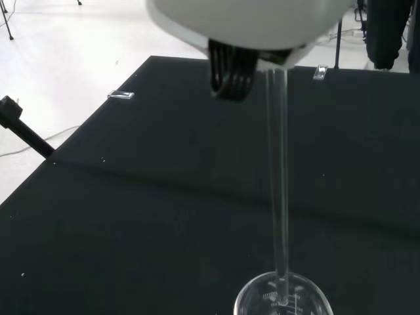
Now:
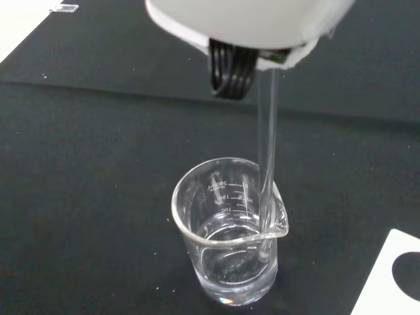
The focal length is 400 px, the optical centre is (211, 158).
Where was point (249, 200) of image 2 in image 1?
[299, 310]
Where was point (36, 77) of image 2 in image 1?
[95, 160]
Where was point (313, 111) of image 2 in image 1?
[352, 213]
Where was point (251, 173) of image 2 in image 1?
[304, 288]
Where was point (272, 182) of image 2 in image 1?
[326, 300]
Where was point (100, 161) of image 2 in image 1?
[152, 248]
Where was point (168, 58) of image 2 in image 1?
[215, 149]
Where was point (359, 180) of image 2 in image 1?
[399, 288]
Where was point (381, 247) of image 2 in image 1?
out of view
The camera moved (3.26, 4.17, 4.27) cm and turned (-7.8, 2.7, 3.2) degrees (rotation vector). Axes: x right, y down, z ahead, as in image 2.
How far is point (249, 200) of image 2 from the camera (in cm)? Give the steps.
In image 1: (299, 310)
Lens distortion: small
With the camera's turn undone = (299, 310) rotated by (7.8, -2.7, -3.2) degrees = (283, 245)
Parallax in y = 245 - 200 = 45 px
Pixels from centre = 245 - 158 = 87 px
Depth = (focal length × move down - pixels from centre × move ahead) / parallax = (400 × 4.17 - 87 × 4.27) / 45 = (1668 - 371.49) / 45 = 1296.51 / 45 = 28.8 cm
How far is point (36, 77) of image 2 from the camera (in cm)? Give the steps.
In image 1: (95, 160)
Lens distortion: small
With the camera's turn undone = (95, 160) rotated by (7.8, -2.7, -3.2) degrees = (72, 112)
Parallax in x = 72 - 36 = 36 px
Pixels from centre = 72 - 211 = -139 px
Depth = (focal length × move right - pixels from centre × move ahead) / parallax = (400 × 3.26 - (-139) × 4.27) / 36 = (1304 - (-593.53)) / 36 = 1897.53 / 36 = 52.7 cm
